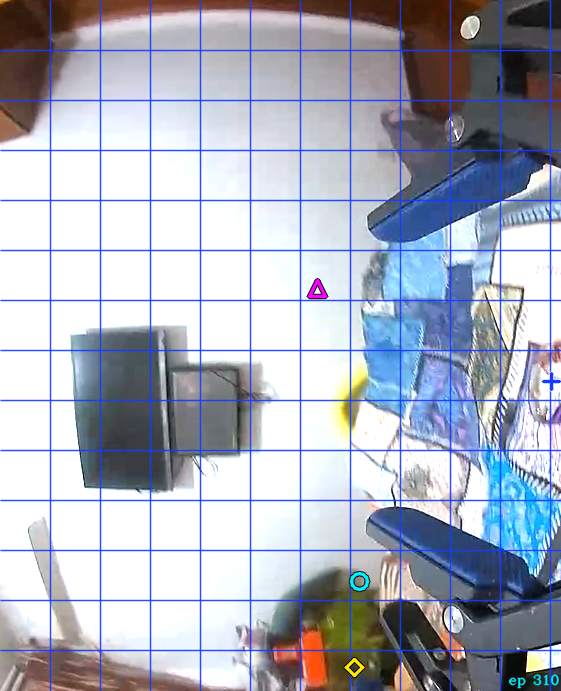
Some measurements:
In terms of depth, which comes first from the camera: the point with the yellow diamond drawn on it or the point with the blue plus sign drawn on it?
The point with the blue plus sign drawn on it

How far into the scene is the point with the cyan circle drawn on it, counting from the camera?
1.86 metres

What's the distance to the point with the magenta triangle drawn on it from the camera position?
1.75 metres

